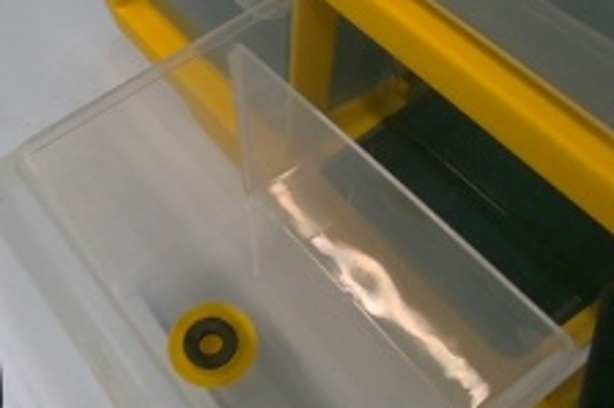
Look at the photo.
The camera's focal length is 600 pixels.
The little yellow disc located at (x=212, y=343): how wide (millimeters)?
27 millimeters
